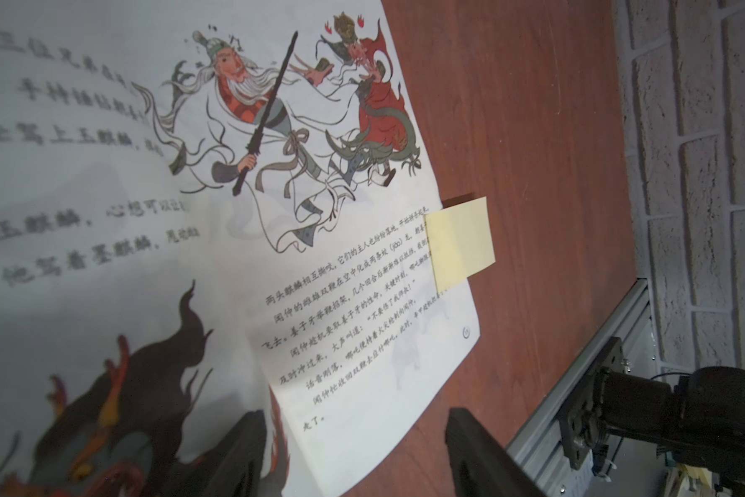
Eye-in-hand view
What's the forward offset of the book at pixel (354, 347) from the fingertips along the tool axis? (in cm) Around 5.6 cm forward.
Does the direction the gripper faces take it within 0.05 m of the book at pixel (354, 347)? yep
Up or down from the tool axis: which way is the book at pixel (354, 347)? It's down.
